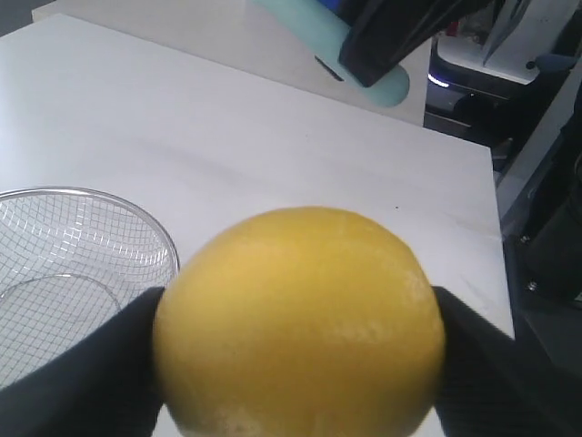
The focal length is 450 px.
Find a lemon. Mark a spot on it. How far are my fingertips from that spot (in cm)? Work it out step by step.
Where the fingertips would meet: pixel (296, 317), depth: about 12.0 cm
Lemon: pixel (297, 328), depth: about 8.1 cm
Ahead = object depth - fingertip depth = 8.1 - 12.0 = -3.9 cm
Right of the fingertips: about 0.0 cm
Down from the fingertips: about -0.8 cm
Total distance = sqrt(ahead^2 + right^2 + down^2) = sqrt((-3.9)^2 + 0.0^2 + (-0.8)^2) = 4.0 cm
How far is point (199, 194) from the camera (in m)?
0.507
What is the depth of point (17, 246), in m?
0.369
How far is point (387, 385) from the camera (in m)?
0.083
